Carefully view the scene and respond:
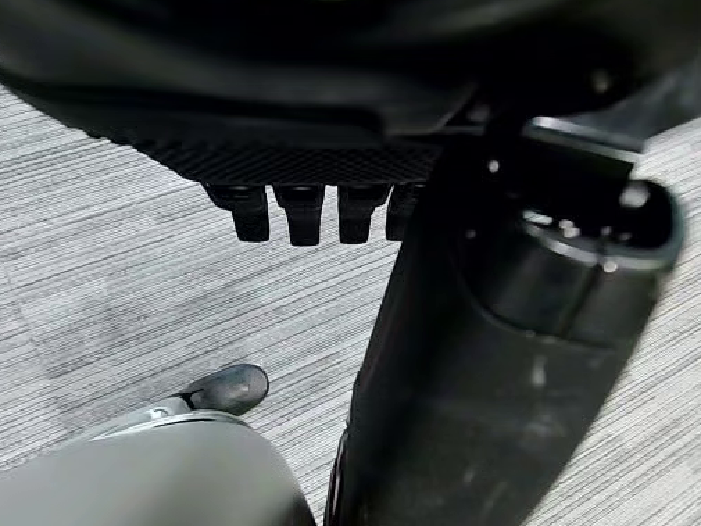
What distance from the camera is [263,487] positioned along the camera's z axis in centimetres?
12.1

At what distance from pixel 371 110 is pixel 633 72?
3.0 cm

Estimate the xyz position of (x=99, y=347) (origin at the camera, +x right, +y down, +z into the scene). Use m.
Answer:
(-0.329, 0.111, 0.532)

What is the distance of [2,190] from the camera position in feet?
1.806

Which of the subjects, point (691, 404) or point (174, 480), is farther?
point (691, 404)

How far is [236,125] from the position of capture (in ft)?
0.203

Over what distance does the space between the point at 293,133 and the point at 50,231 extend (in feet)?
2.056

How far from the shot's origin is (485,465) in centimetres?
5.9

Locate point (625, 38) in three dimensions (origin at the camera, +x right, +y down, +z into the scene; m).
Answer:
(0.029, -0.024, 0.048)

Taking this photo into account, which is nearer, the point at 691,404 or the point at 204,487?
the point at 204,487

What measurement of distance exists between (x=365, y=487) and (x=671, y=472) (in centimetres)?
87.1

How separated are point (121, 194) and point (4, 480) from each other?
22.57 inches

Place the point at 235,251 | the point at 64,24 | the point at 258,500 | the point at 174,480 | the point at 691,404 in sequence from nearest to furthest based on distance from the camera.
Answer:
the point at 64,24 < the point at 174,480 < the point at 258,500 < the point at 235,251 < the point at 691,404

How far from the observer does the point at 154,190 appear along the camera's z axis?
1.953 ft

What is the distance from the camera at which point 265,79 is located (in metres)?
0.052

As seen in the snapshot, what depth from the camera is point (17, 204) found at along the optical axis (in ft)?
1.808

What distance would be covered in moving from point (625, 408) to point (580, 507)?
17.8cm

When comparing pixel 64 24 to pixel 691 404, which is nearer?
pixel 64 24

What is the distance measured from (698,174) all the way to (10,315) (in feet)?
3.885

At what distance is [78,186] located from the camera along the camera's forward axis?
57.3 cm

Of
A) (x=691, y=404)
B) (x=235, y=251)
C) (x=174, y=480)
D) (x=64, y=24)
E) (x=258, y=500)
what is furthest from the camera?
(x=691, y=404)

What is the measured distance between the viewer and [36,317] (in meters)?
0.526

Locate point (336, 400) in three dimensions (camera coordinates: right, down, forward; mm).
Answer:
(-19, 193, 570)
